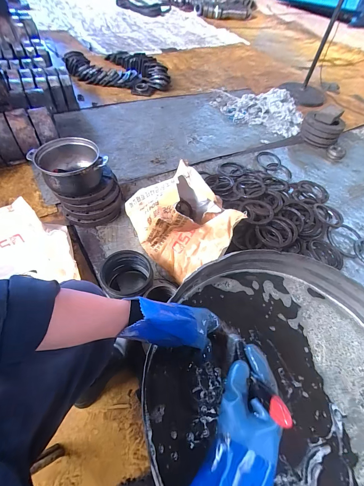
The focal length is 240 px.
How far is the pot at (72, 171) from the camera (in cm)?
89.4
